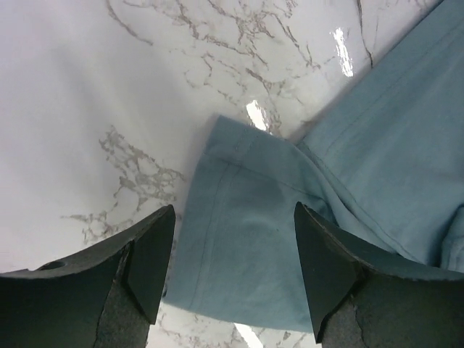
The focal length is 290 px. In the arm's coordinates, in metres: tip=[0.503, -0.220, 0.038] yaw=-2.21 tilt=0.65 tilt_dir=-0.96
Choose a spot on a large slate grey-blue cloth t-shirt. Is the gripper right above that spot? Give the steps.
Large slate grey-blue cloth t-shirt: at (378, 167)
Where the gripper would land: (226, 200)
Gap right in the image ≈ 0.105 m
Gap up in the image ≈ 0.012 m
Image right, in the arm's axes = (cos(yaw), sin(yaw)) = (cos(-2.21), sin(-2.21)) = (-0.597, -0.803)
Image up, in the arm's axes = (-sin(yaw), cos(yaw)) = (0.803, -0.597)
Move = gap right * image right + gap up * image up = 0.105 * (-0.597, -0.803) + 0.012 * (0.803, -0.597) = (-0.053, -0.091) m
Goal = tip + move = (0.503, -0.220) + (-0.053, -0.091) = (0.450, -0.311) m
Distance to move = sqrt((-0.053)^2 + (-0.091)^2) = 0.105 m
Lined up (within 0.02 m)? 0.105 >= 0.02, so no
